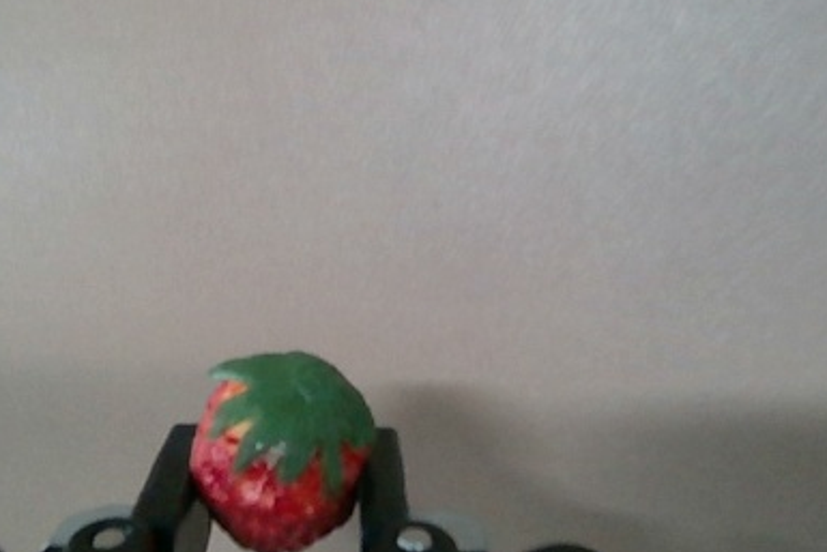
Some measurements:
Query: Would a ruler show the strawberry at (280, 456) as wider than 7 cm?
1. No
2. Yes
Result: 1. No
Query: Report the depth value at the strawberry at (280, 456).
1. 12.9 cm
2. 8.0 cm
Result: 1. 12.9 cm
